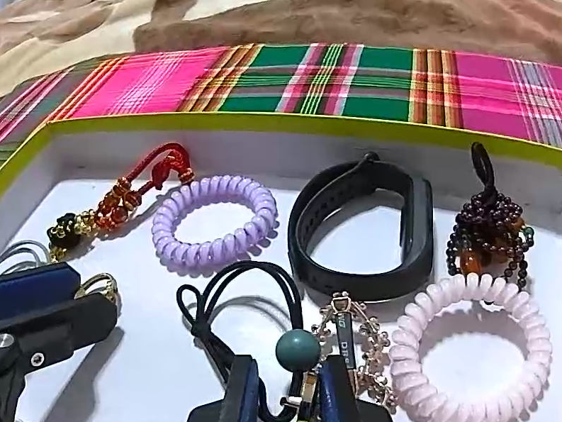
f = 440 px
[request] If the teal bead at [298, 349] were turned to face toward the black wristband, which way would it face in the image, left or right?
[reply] Right
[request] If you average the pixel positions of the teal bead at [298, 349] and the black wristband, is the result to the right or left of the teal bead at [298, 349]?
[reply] Right
